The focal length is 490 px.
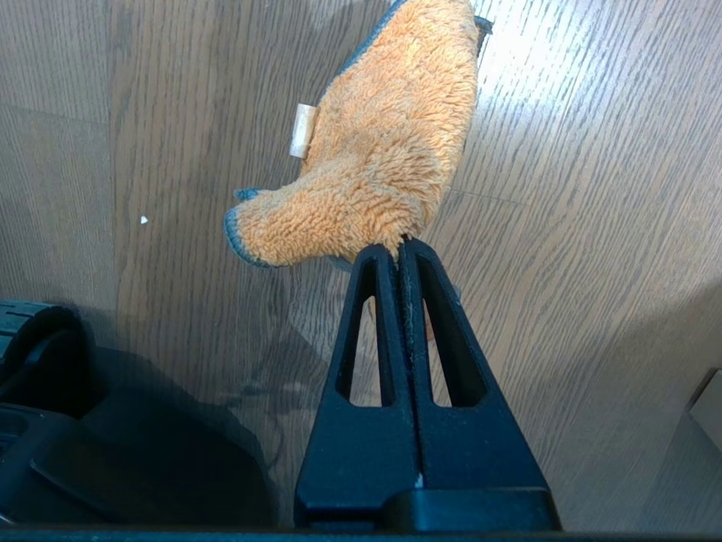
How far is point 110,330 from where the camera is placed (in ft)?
1.838

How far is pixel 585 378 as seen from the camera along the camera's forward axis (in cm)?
55.4

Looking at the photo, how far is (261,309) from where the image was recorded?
21.22 inches

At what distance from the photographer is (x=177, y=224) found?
49.9 cm

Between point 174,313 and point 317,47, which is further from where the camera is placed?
point 174,313

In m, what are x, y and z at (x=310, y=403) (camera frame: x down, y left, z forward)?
(0.164, 0.062, 0.594)

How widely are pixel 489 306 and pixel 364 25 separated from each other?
0.303m

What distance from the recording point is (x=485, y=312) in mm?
529

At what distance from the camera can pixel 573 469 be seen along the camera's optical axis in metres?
0.617

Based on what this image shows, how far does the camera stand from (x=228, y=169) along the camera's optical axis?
1.545ft

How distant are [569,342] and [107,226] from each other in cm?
51.2

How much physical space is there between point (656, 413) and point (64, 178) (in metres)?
0.702

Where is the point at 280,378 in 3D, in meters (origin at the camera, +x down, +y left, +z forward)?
(0.130, 0.097, 0.580)

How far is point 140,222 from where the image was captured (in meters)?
0.500

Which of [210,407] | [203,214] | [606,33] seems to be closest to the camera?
[606,33]

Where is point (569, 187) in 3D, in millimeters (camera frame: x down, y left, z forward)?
(-79, -199, 464)

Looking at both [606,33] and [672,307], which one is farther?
[672,307]

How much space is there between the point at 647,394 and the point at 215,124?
0.553 metres

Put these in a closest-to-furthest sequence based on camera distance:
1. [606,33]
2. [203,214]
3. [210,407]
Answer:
1. [606,33]
2. [203,214]
3. [210,407]

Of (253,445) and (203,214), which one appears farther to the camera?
(253,445)

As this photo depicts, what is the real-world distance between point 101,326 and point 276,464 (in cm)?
28.1

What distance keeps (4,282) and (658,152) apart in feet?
2.275

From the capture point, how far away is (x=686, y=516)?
633 millimetres
